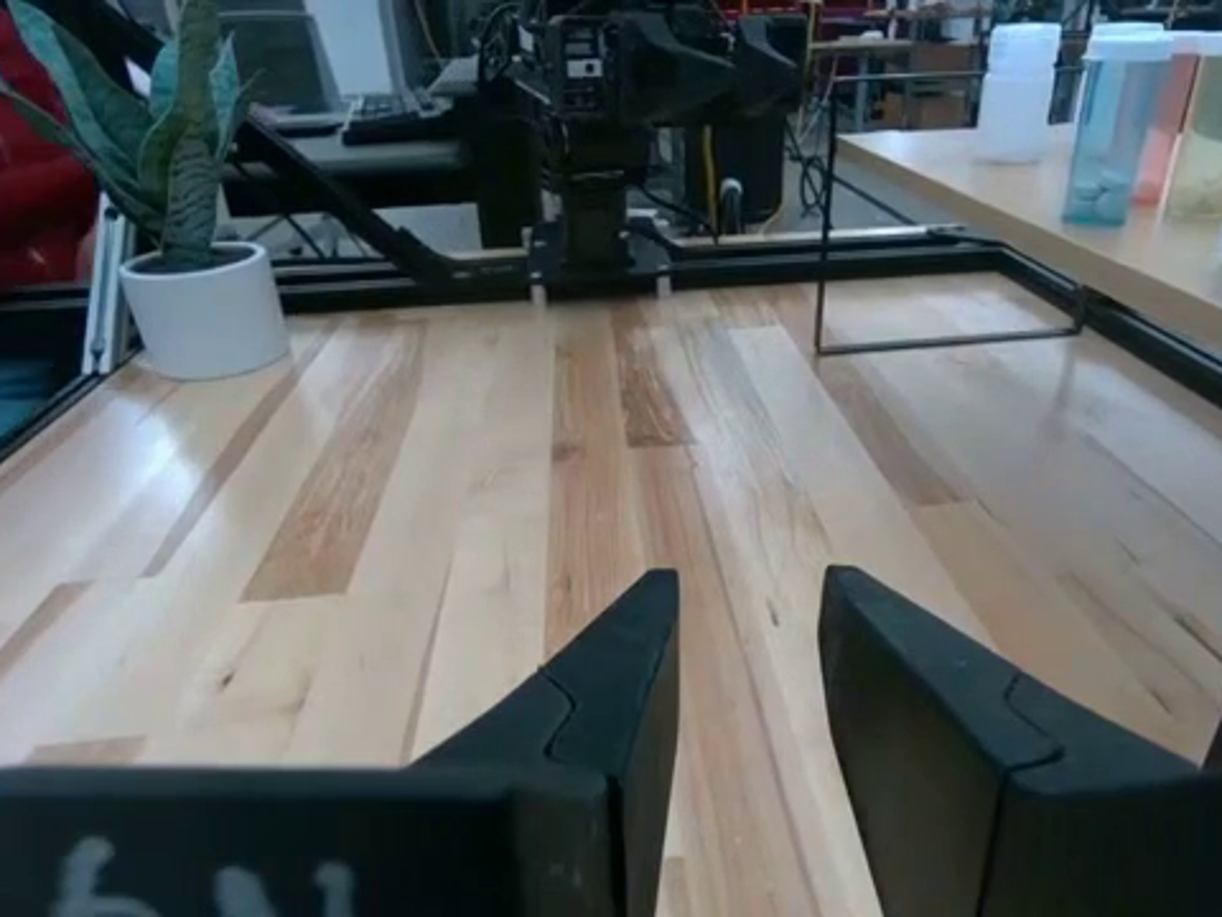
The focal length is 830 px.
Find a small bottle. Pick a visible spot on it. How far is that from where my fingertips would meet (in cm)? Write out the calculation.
Where the fingertips would meet: at (752, 605), depth ≈ 10.9 cm
Small bottle: at (1017, 87), depth ≈ 42.2 cm
Ahead = object depth − fingertip depth = 42.2 − 10.9 = 31.3 cm
Right of the fingertips ≈ 16.7 cm
Down from the fingertips ≈ -21.2 cm
Distance = √(ahead² + right² + down²) = √(31.3² + 16.7² + (-21.2)²) = 41.3 cm
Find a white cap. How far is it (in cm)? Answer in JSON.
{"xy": [1215, 42], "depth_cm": 28.7}
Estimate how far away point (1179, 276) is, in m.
0.245
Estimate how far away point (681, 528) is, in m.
0.403
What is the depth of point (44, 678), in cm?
32.3
